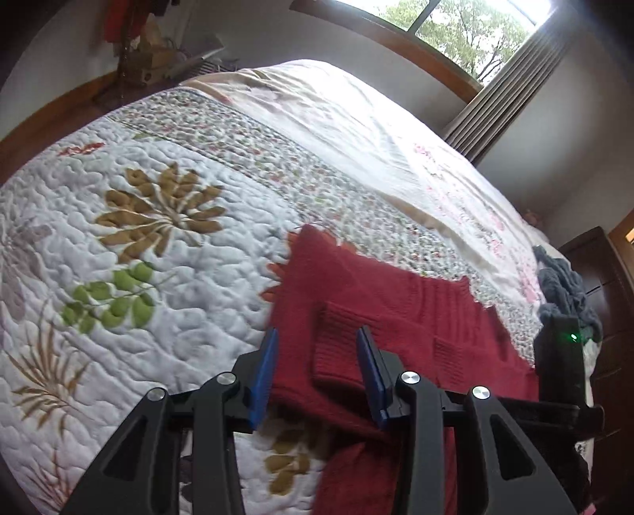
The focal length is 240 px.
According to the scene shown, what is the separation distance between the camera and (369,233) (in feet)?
1.12

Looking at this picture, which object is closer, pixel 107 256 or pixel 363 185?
pixel 107 256

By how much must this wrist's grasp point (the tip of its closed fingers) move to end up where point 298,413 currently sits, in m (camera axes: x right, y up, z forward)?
(-0.013, -0.069, 0.023)

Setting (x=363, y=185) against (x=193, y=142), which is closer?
(x=193, y=142)

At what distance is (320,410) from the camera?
0.484 feet

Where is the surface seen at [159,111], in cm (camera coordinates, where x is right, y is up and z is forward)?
(-26.4, 26.3, 27.8)

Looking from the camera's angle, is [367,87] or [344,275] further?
[367,87]

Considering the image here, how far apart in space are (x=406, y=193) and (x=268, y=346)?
492 millimetres

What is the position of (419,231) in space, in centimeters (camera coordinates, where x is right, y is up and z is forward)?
(18.8, 7.0, 41.8)

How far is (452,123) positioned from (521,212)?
2.991 feet

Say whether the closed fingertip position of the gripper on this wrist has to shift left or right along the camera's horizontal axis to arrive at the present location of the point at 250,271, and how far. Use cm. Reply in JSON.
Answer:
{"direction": "left", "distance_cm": 5.6}

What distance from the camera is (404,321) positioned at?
230 millimetres

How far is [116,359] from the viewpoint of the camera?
0.12 m

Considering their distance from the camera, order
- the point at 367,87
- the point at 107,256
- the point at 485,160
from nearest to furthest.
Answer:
the point at 107,256, the point at 367,87, the point at 485,160

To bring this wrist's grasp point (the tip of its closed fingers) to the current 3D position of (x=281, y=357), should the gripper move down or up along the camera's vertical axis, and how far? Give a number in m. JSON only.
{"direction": "down", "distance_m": 0.026}

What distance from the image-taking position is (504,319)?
42.7cm

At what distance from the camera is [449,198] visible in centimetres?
61.9

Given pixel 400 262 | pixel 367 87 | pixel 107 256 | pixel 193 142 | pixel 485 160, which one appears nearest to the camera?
pixel 107 256

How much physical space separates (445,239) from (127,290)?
0.52 meters

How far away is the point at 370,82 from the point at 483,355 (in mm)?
1702

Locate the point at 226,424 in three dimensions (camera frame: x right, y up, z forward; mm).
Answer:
(-28, -47, 59)

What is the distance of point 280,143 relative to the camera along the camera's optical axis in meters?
0.35

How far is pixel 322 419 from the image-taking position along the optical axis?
0.483 ft

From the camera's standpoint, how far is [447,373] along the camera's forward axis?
245 millimetres

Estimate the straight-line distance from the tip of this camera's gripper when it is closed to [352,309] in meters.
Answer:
0.09

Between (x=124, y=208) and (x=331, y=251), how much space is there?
0.699 ft

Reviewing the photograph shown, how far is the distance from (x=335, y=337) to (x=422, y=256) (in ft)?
0.86
